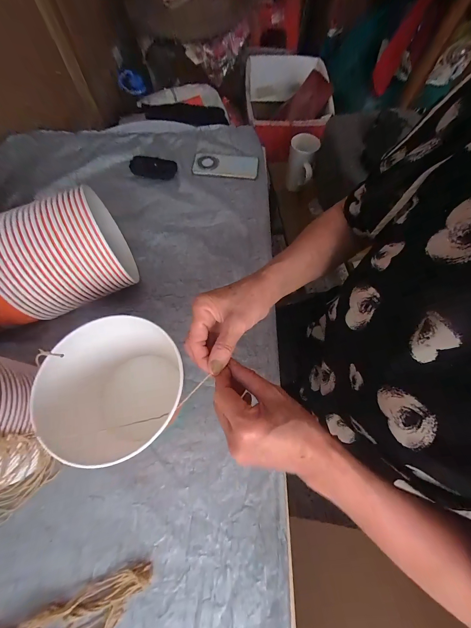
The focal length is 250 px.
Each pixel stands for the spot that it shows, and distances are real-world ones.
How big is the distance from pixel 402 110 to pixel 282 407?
3.507 ft

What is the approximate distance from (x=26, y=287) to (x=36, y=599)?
39.6 cm

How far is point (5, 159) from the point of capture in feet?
1.946

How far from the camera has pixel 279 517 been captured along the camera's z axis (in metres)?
0.337

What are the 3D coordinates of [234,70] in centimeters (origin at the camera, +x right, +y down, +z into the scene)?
(-0.7, -115.0, 116.2)

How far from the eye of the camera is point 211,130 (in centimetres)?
64.6

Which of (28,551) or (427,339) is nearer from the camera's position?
(427,339)

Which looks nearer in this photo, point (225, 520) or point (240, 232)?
point (225, 520)

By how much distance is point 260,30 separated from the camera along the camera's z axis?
1440 mm

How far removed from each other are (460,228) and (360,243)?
21.2 centimetres

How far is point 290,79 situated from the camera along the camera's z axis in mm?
1288

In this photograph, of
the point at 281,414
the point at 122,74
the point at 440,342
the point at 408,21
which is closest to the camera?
the point at 440,342

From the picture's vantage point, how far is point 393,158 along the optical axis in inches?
11.59

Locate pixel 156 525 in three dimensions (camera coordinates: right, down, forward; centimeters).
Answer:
(-10.6, 28.5, 33.3)

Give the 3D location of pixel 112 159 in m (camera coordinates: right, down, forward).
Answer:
(-0.300, -0.378, 0.603)

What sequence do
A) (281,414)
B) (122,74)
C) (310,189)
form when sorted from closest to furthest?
(281,414) → (310,189) → (122,74)

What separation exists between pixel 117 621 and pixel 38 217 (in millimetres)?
521

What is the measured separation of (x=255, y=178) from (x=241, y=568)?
727 mm

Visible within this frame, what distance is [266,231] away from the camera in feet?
1.763

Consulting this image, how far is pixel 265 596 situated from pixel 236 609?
1.51 inches

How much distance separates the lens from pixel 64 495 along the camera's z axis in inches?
13.60

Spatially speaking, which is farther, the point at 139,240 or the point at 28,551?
the point at 139,240

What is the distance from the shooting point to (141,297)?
0.465 m
